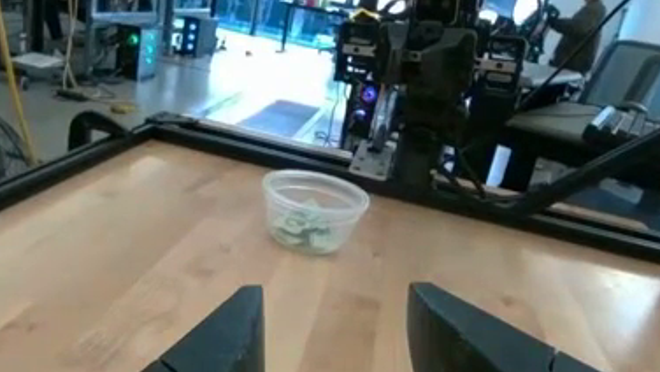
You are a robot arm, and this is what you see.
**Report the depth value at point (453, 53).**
~0.57m

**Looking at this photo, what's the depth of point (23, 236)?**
~0.46m

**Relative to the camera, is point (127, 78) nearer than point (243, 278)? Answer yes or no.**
No

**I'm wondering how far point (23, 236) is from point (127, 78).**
~4.15m

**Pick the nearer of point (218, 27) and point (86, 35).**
Point (86, 35)

